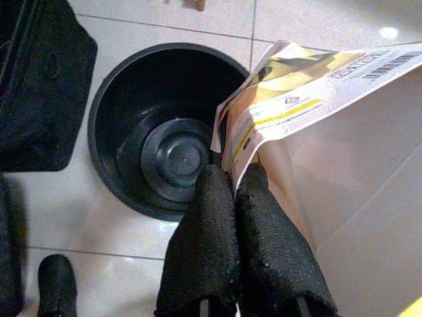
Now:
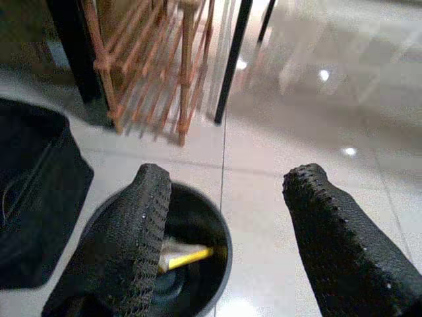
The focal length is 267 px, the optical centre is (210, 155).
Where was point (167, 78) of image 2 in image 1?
out of view
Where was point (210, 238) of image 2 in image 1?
hidden
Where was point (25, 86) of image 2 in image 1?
out of view
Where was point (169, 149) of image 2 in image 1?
[185, 14]
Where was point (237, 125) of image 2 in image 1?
out of view
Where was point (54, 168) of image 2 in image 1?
[42, 30]
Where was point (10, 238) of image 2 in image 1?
[9, 118]
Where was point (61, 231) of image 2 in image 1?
[70, 113]
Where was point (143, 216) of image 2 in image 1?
on the gripper
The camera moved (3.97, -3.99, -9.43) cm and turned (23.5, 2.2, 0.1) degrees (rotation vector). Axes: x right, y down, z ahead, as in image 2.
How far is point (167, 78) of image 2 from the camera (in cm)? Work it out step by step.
In image 1: out of view, so can't triangulate
Depth by eye ~ 95.0 cm
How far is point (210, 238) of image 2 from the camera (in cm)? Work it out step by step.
In image 1: hidden, so can't triangulate
Depth by eye ~ 52.8 cm
